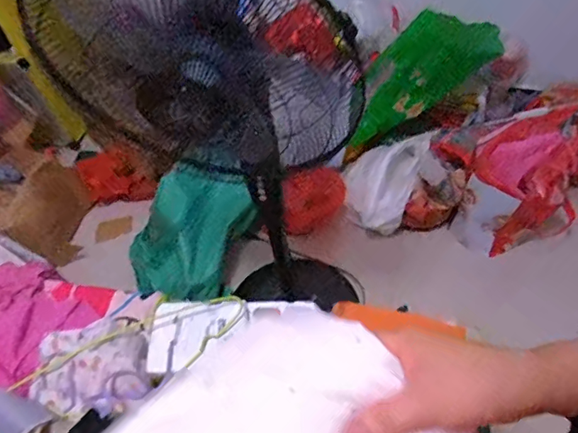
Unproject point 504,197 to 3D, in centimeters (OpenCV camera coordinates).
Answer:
(53.8, -4.7, 119.6)

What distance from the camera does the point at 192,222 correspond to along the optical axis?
1.29 meters

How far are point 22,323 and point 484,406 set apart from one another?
0.89 meters

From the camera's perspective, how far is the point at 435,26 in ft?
4.01

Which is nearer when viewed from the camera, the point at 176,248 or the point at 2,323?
the point at 2,323

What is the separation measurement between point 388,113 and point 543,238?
1.759ft

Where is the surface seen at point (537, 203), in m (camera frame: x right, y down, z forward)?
(0.611, -0.033, 1.174)

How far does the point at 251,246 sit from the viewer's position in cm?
128.4

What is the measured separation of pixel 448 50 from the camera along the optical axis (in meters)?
1.25

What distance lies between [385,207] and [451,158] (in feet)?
0.73

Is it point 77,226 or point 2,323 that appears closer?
point 2,323

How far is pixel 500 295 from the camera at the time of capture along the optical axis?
1401 millimetres

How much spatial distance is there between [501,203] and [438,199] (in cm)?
15.8

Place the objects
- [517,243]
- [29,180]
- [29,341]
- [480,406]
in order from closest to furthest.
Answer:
1. [480,406]
2. [29,341]
3. [517,243]
4. [29,180]

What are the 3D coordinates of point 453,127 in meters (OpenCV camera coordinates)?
(0.465, -0.251, 1.375)

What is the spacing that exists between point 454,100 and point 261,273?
2.300 ft

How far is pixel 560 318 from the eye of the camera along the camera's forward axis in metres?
1.35

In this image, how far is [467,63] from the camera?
1.27 metres

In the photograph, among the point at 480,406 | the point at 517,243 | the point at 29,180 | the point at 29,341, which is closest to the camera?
the point at 480,406

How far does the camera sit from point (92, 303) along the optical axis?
0.99 metres

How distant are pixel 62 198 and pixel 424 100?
42.04 inches

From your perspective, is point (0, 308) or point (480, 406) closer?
point (480, 406)

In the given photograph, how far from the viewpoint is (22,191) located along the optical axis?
1.44 meters
